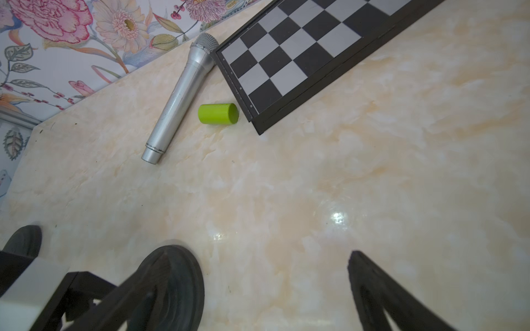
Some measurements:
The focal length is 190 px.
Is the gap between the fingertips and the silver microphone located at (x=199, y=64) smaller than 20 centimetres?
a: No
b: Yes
a
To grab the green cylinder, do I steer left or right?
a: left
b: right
a
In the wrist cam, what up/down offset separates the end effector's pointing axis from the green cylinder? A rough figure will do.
up 2 centimetres
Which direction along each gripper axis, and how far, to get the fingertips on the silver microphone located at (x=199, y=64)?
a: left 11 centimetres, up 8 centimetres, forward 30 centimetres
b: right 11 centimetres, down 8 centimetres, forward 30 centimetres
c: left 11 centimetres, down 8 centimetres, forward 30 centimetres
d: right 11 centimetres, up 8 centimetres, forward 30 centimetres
a
